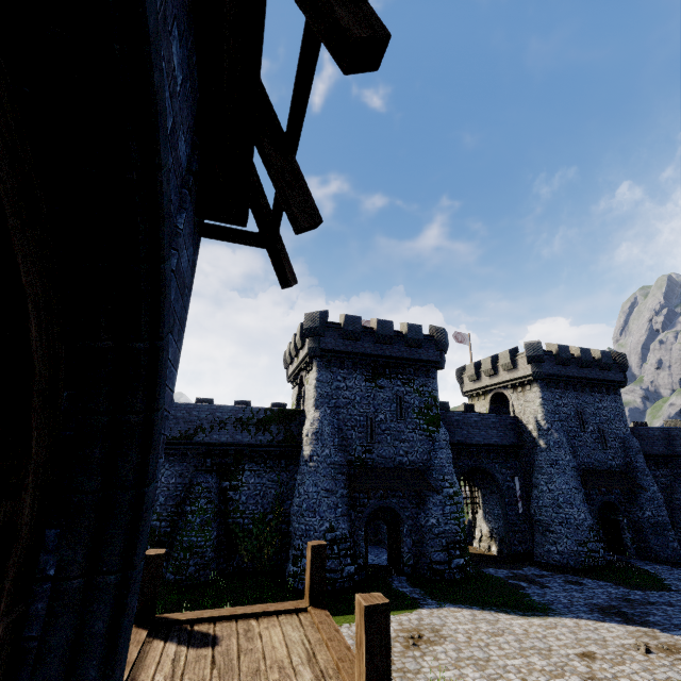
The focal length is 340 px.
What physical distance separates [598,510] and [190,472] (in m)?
31.4

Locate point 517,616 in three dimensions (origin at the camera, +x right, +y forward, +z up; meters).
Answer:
(8.24, 15.84, -12.85)

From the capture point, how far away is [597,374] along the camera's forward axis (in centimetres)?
3139

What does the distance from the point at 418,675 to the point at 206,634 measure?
9529 millimetres

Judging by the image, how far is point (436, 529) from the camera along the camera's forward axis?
22375 millimetres

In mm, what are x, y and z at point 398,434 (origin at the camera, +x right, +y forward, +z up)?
(4141, 24312, -6724)

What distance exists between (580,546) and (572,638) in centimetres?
1419

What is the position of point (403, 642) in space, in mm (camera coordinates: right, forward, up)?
(2436, 13102, -11607)

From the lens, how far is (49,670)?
1228 millimetres

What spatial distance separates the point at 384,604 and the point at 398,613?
1509cm

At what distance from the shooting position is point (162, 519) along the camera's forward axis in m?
21.3

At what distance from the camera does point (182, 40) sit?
2.21 metres

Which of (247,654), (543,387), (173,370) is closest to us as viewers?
(173,370)

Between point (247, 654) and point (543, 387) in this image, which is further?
point (543, 387)

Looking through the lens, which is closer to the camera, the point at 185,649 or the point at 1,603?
the point at 1,603

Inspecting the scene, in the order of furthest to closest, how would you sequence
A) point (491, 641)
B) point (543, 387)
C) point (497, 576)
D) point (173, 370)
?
point (543, 387) > point (497, 576) > point (491, 641) > point (173, 370)

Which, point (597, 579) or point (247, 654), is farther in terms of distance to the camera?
point (597, 579)

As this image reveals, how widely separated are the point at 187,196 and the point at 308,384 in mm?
23502

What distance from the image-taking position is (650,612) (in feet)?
54.4

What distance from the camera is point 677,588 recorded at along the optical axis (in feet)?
66.6

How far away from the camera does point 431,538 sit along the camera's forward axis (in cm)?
2228

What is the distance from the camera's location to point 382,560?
25.1m

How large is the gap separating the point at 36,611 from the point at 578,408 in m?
36.6
